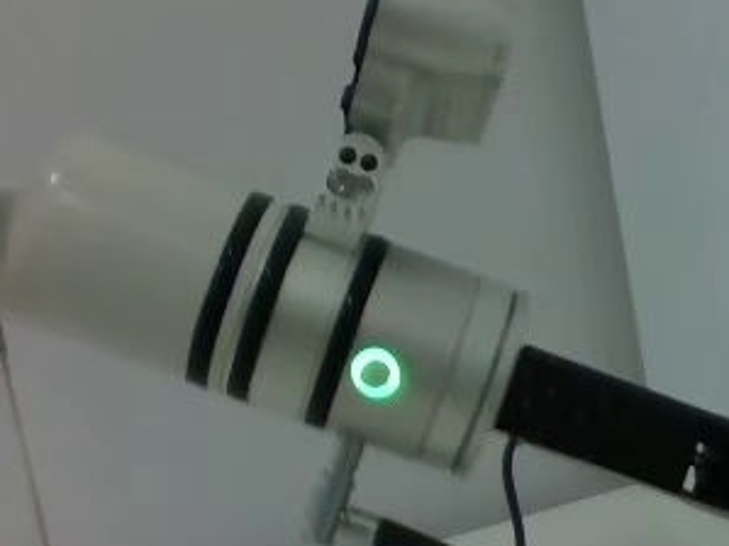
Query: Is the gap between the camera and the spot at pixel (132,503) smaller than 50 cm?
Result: No.
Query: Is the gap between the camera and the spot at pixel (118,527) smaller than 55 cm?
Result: No.
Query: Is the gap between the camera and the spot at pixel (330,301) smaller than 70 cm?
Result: Yes.
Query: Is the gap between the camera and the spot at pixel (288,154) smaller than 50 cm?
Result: No.
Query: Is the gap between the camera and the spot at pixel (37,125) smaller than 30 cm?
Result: No.
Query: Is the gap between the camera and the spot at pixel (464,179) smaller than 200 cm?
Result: Yes.
